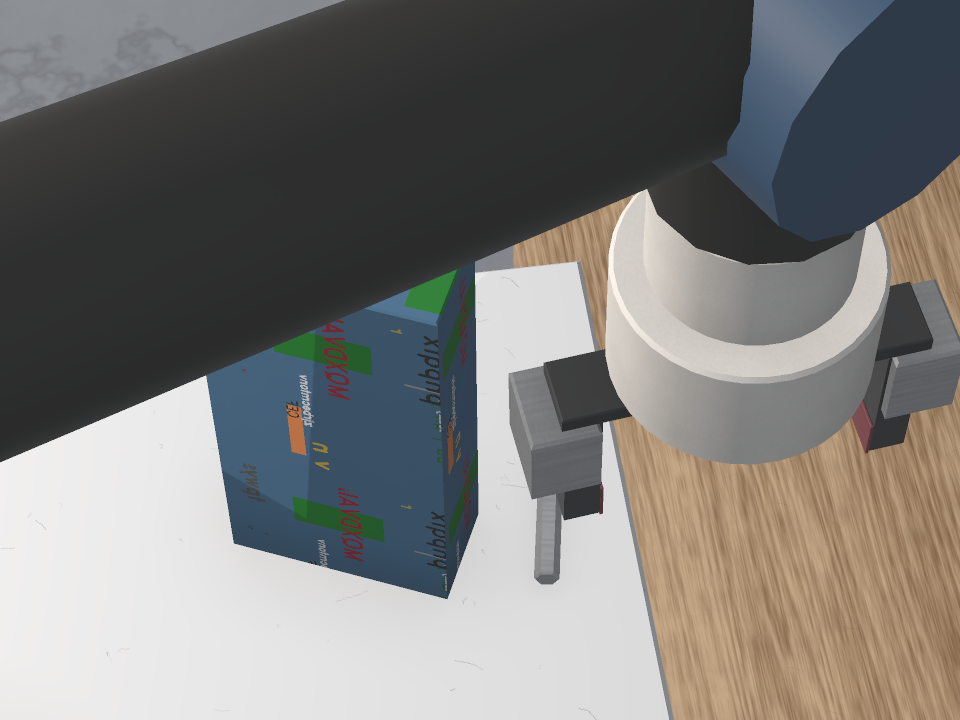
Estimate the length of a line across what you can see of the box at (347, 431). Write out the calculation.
Physical span ≈ 9.4 cm
Endpoints: (216, 434), (476, 430)
Span in pixels = √((476 - 216)² + (434 - 430)²) = 260 px
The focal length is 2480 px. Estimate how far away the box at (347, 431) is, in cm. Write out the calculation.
Distance from the camera = focal length × physical span / span in pixels = 2480 × 9.4 / 260 = 89.7 cm
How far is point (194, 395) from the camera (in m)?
1.001
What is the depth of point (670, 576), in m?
2.020
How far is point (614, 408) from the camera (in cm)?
71.1
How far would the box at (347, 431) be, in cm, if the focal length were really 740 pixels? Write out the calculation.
Distance from the camera = focal length × physical span / span in pixels = 740 × 9.4 / 260 = 26.8 cm
